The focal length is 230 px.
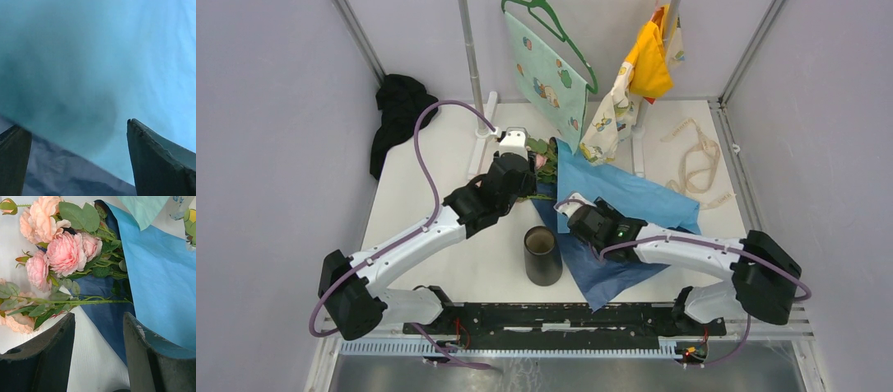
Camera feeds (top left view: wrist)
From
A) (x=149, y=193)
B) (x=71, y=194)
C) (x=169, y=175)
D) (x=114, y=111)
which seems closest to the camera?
(x=169, y=175)

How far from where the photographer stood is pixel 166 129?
0.266 meters

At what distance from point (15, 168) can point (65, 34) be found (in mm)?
109

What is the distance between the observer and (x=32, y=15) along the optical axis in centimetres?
16.3

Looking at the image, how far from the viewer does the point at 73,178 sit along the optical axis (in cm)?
24.8

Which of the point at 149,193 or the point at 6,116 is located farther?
the point at 6,116

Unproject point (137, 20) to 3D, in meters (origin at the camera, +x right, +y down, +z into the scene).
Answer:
(0.035, -0.068, 0.207)

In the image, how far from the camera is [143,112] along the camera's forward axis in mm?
242

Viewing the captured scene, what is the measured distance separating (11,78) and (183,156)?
13.5 centimetres

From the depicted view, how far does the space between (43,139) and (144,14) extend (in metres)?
0.146

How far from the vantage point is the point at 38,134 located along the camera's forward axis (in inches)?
7.93

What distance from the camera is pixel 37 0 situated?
16.1 cm

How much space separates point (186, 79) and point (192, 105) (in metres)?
0.036

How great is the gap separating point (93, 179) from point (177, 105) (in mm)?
127

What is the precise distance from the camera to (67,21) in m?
0.175

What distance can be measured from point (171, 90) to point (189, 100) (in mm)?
38

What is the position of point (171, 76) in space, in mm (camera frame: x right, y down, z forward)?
(79, -23, 254)

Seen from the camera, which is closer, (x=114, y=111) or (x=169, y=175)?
(x=169, y=175)

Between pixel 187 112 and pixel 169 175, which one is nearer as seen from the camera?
pixel 169 175

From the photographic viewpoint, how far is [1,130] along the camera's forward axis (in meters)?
0.187

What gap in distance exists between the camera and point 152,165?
0.100 metres

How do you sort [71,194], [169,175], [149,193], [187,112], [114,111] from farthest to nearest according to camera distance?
[187,112]
[71,194]
[114,111]
[149,193]
[169,175]

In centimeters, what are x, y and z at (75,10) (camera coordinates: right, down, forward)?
(-1.7, -6.7, 17.5)
